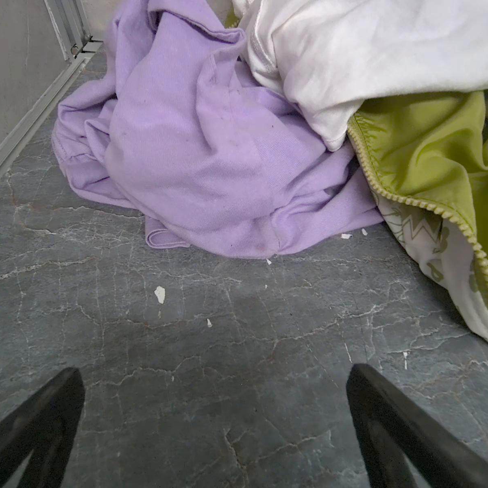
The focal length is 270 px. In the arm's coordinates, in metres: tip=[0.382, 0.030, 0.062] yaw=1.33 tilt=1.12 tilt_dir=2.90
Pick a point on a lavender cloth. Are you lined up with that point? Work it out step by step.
Lavender cloth: pixel (179, 143)
Going straight down, the gripper lands at: (214, 411)
Error right in the picture ≈ -0.019 m
Error up in the picture ≈ 0.122 m
Picture right, in the arm's axes = (cos(yaw), sin(yaw)) = (cos(1.33), sin(1.33)) = (0.238, 0.971)
Picture up, in the arm's axes = (-sin(yaw), cos(yaw)) = (-0.971, 0.238)
Move = error right × picture right + error up × picture up = -0.019 × (0.238, 0.971) + 0.122 × (-0.971, 0.238) = (-0.123, 0.011) m
Target = tip + move = (0.382, 0.030) + (-0.123, 0.011) = (0.259, 0.041) m
Length of the move = √((-0.123)² + 0.011²) = 0.123 m
Lined up (within 0.02 m)? 0.123 ≥ 0.02, so no
